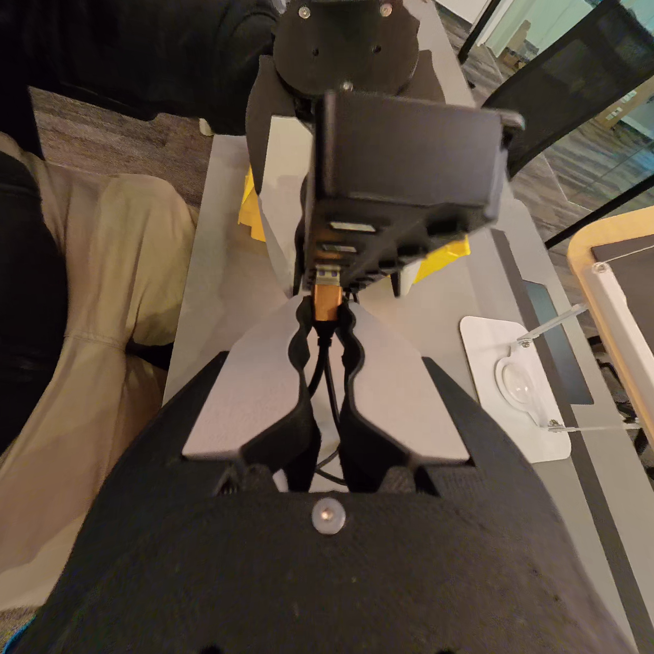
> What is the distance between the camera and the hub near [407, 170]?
around 5.6 cm
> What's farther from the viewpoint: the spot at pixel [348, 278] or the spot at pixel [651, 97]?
the spot at pixel [651, 97]
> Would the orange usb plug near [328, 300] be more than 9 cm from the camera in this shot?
yes
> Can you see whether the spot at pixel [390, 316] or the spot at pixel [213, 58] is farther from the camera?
the spot at pixel [390, 316]
